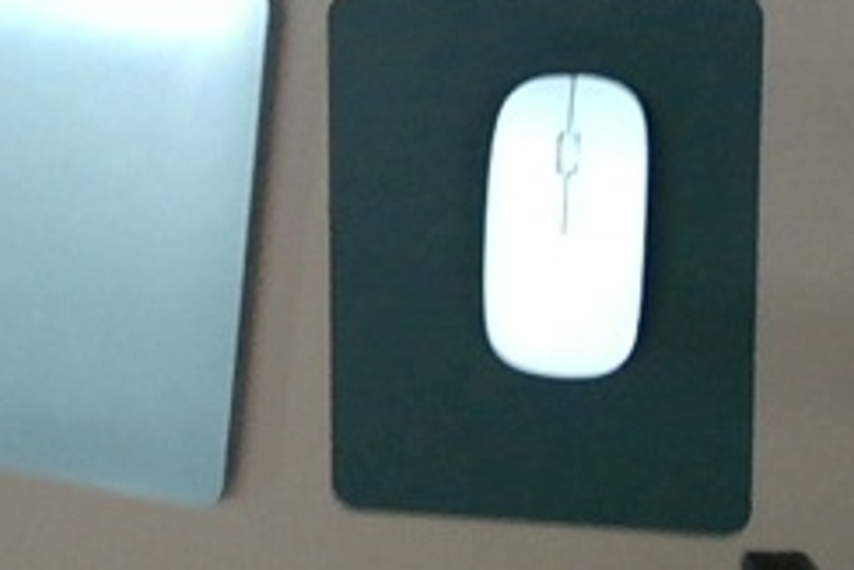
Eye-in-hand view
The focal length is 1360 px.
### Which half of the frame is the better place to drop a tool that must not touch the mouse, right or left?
Left.

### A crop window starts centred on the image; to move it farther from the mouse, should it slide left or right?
Left.

